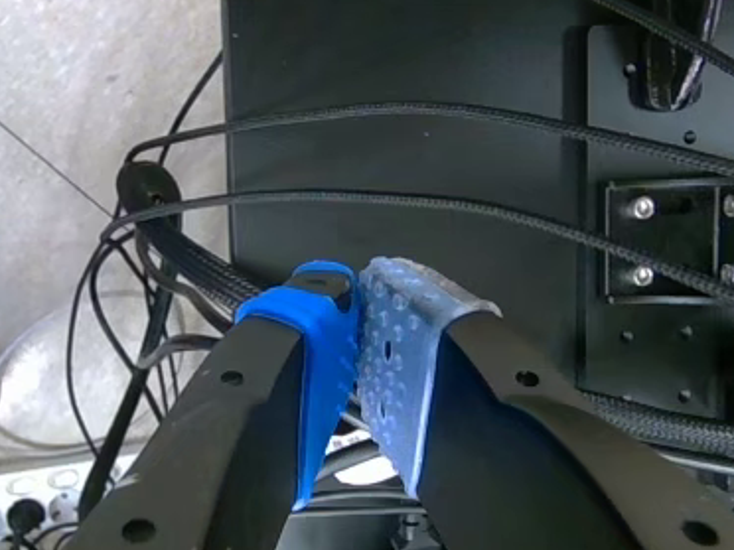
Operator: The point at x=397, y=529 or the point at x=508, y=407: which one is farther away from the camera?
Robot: the point at x=397, y=529
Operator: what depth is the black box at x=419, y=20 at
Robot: around 13.3 inches
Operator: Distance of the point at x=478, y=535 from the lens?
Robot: around 3.8 inches
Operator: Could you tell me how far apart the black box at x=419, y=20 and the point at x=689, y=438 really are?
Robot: around 8.3 inches
